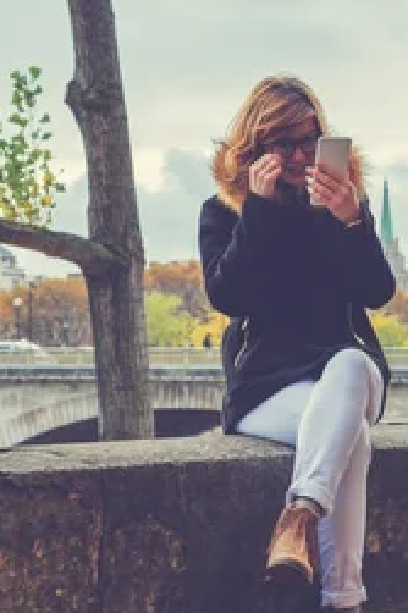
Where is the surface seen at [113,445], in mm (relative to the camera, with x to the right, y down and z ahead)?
(-200, 308, 3585)

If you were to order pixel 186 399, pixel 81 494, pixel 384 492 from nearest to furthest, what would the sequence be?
pixel 81 494 < pixel 384 492 < pixel 186 399

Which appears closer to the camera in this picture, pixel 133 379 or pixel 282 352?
pixel 282 352

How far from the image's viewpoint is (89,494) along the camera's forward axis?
10.6 feet

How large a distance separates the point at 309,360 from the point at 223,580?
0.55 meters

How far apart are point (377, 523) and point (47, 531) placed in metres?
0.97

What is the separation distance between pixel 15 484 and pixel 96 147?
230 inches

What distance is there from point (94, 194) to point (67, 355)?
170 ft

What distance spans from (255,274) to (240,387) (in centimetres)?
29

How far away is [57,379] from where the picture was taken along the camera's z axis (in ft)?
189

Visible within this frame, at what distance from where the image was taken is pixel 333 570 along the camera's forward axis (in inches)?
136

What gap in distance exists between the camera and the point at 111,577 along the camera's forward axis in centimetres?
327

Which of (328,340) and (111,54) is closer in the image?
(328,340)

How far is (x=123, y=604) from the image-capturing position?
10.8 ft

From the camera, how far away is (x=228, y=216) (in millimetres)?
3863

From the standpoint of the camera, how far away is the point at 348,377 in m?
3.51

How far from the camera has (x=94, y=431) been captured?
5812 cm

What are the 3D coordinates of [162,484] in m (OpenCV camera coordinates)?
(-0.09, 0.37, 3.37)

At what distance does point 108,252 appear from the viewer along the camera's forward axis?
8.76 metres

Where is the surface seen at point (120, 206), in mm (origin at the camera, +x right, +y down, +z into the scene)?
(-462, -558, 8909)

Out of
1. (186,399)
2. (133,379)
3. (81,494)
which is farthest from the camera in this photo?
(186,399)

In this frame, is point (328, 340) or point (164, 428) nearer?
point (328, 340)

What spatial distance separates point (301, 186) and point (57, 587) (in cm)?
115
